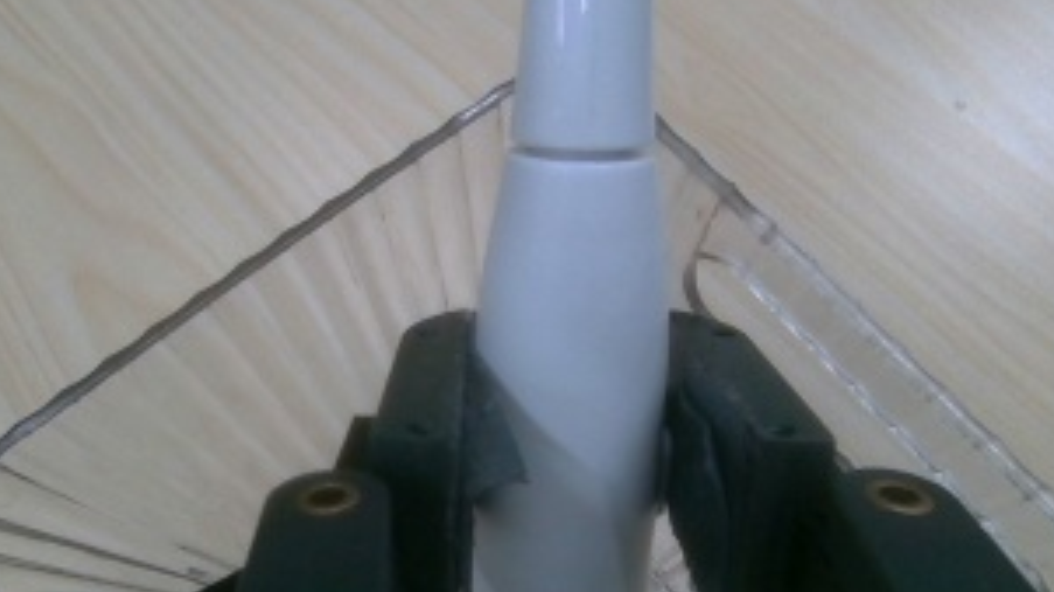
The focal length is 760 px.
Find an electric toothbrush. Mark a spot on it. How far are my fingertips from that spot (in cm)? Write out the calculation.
Where the fingertips would meet: at (556, 366), depth ≈ 11.2 cm
Electric toothbrush: at (572, 253), depth ≈ 8.2 cm
Forward = object depth − fingertip depth = 8.2 − 11.2 = -3.0 cm
Right of the fingertips ≈ -0.1 cm
Down from the fingertips ≈ -1.4 cm
Total distance = √(forward² + right² + down²) = √((-3.0)² + (-0.1)² + (-1.4)²) = 3.3 cm
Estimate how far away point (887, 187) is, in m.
0.225
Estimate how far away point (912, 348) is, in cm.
20.3
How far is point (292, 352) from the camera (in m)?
0.203
